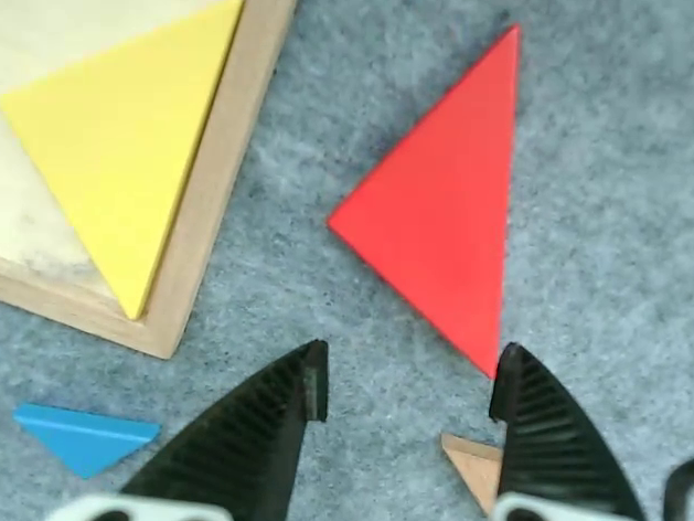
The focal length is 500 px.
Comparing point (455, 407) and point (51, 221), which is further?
point (455, 407)

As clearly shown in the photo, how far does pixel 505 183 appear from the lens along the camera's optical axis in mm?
129

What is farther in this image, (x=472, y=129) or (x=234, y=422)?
(x=472, y=129)

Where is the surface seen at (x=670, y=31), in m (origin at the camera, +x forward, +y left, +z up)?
(0.122, -0.080, 0.057)

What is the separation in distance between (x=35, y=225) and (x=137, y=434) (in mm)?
76

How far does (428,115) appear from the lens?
0.12 m

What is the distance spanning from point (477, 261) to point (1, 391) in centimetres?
16.5

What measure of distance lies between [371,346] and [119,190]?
8.7cm

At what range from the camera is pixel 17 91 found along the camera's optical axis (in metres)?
0.13

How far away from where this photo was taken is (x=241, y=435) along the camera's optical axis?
0.301 feet

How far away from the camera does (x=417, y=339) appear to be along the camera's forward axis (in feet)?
0.52

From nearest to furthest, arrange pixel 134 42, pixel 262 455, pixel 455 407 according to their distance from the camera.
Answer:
1. pixel 262 455
2. pixel 134 42
3. pixel 455 407

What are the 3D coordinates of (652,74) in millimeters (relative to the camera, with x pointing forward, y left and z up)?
(126, -78, 48)

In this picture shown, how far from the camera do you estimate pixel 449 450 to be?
168mm

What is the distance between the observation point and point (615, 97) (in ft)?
0.42

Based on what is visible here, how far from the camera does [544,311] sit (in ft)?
0.50

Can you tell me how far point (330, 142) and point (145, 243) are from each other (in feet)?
0.19

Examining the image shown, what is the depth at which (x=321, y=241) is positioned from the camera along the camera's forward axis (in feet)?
0.49

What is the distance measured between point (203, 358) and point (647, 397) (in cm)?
14.7

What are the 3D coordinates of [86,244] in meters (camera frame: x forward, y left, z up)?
(0.141, 0.073, 0.004)

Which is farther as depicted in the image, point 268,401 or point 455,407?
point 455,407

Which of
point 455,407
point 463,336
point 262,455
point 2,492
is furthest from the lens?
point 2,492

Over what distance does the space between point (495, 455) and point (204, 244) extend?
0.393 feet
